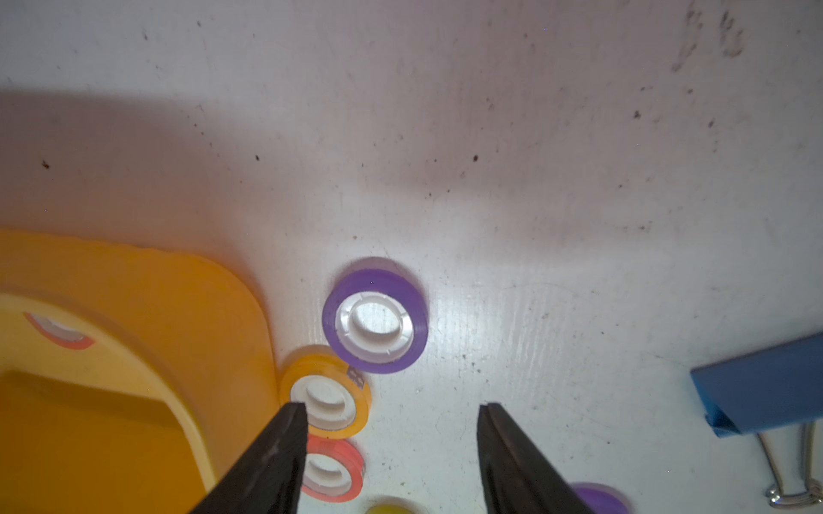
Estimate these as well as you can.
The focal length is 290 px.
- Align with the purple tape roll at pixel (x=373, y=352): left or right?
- Left.
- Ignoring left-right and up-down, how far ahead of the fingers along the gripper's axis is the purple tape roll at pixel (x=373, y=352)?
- ~53 mm.
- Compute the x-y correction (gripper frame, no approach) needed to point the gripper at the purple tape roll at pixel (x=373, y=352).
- Left: 16 mm, down: 23 mm.
